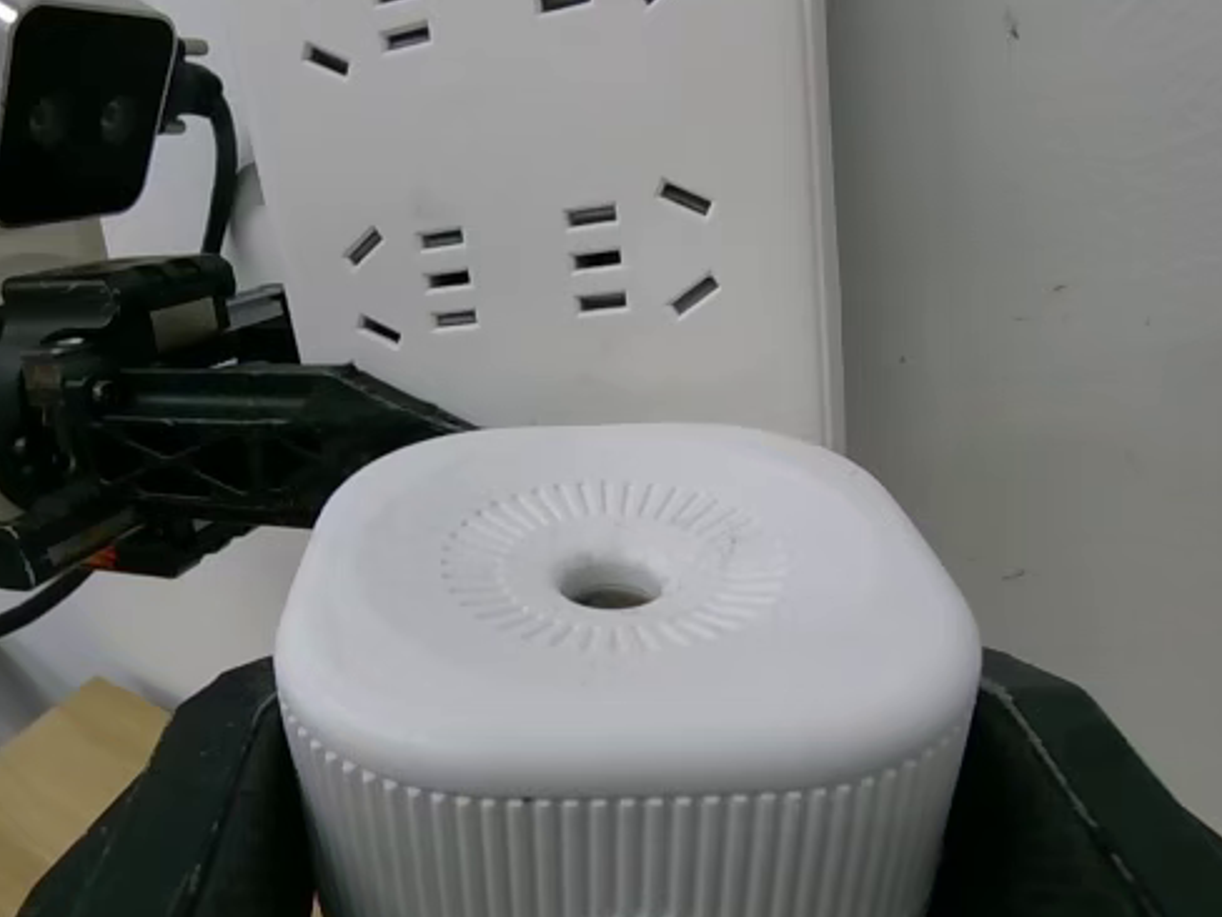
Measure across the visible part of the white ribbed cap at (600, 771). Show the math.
True size ≈ 4.9 cm
Opposite edges: (301, 771), (955, 771)
Size in pixels = 955 − 301 = 654 px
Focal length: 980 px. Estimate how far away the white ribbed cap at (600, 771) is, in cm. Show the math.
Depth = focal length × true size ÷ size in pixels = 980 × 4.9 ÷ 654 = 7.3 cm
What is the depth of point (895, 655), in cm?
7.2
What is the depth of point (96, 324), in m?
0.170
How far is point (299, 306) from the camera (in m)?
0.156
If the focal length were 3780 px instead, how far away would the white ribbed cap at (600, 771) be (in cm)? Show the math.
Depth = focal length × true size ÷ size in pixels = 3780 × 4.9 ÷ 654 = 28.3 cm
